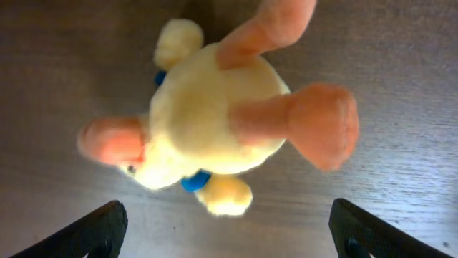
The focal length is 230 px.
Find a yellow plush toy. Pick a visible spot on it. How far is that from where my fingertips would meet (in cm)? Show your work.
Where the fingertips would meet: at (228, 211), depth ~ 9.5 cm
Yellow plush toy: at (222, 120), depth ~ 9.4 cm
Ahead = object depth - fingertip depth = 9.4 - 9.5 = -0.1 cm
Right of the fingertips ~ -0.2 cm
Down from the fingertips ~ -3.7 cm
Straight-line distance = sqrt(ahead**2 + right**2 + down**2) = sqrt((-0.1)**2 + (-0.2)**2 + (-3.7)**2) = 3.7 cm
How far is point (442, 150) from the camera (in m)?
0.153
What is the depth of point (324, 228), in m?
0.195
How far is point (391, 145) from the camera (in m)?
0.158
